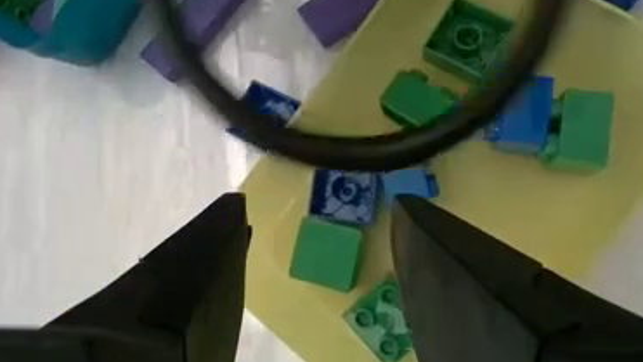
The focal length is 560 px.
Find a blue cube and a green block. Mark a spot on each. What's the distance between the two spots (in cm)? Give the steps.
Blue cube: pixel (344, 189), depth ≈ 27.8 cm
Green block: pixel (328, 241), depth ≈ 26.4 cm
Gap in the image plane ≈ 2.5 cm
Depth gap = 27.8 - 26.4 = 1.4 cm
Straight-line distance = sqrt(gap in the image plane^2 + depth gap^2) = sqrt(2.5^2 + 1.4^2) = 2.9 cm
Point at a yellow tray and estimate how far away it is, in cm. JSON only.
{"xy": [555, 213], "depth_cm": 26.8}
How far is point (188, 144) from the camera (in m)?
0.332
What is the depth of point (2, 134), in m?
0.371
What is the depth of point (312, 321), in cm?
29.1
